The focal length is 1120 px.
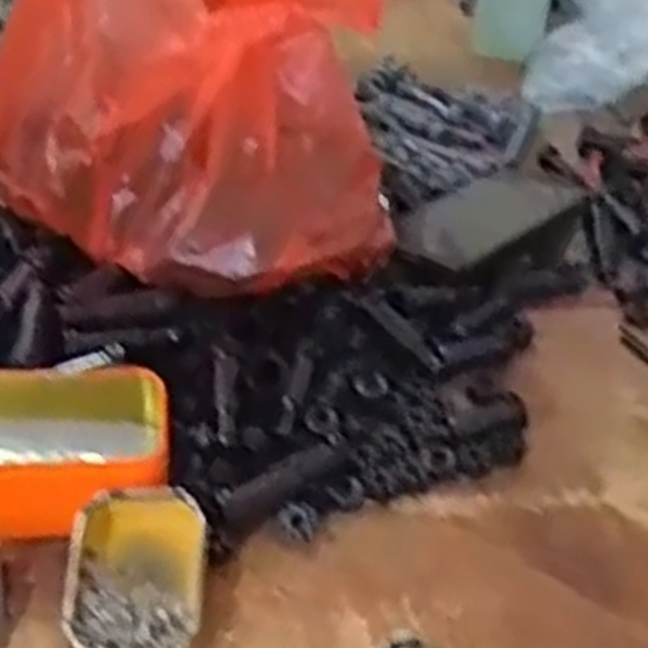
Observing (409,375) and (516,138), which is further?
(516,138)

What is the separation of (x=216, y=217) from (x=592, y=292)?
0.265 m

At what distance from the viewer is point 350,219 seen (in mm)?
682

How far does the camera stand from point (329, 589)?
545mm

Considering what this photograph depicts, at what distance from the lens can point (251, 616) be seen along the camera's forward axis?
1.741 ft

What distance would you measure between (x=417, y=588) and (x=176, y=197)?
25.1 centimetres

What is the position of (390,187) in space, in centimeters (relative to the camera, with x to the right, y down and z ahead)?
(4.5, -9.5, 78.0)

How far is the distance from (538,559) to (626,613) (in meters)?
0.048

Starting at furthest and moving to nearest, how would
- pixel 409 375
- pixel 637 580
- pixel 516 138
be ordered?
pixel 516 138, pixel 409 375, pixel 637 580

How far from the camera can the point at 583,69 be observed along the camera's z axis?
0.949 m

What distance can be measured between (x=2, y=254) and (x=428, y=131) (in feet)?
1.217

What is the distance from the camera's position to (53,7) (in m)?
0.628

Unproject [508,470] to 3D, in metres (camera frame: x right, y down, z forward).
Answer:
(0.099, 0.078, 0.618)

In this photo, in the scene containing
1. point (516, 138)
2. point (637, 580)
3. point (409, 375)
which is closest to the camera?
point (637, 580)

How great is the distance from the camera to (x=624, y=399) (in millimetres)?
670

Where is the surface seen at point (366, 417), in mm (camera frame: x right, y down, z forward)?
(23, 51, 624)

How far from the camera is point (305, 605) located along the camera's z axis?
1.764ft

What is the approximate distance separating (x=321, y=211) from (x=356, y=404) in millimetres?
124

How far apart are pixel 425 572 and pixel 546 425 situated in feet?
0.439

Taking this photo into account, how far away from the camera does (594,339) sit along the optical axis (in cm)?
71.8

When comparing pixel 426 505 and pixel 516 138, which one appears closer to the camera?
pixel 426 505

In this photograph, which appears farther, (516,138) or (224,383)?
(516,138)

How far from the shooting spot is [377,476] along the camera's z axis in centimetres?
59.9
